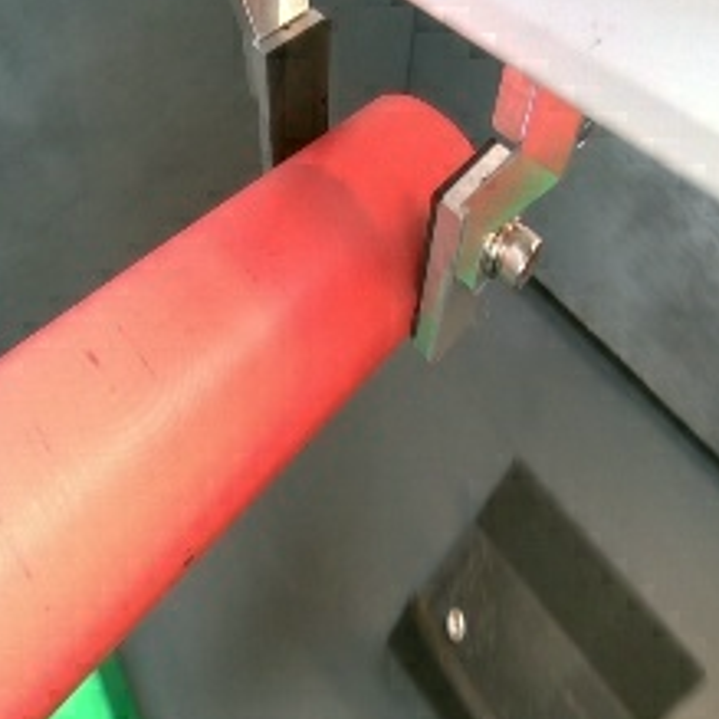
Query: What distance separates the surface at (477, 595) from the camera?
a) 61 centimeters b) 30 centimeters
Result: b)
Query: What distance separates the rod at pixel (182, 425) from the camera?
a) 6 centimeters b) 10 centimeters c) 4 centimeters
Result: b)
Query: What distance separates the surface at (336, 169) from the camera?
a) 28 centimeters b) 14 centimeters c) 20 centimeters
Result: b)
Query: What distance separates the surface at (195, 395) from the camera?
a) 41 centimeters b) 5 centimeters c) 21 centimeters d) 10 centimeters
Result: d)
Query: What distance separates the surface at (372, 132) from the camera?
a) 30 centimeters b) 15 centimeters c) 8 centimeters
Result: b)
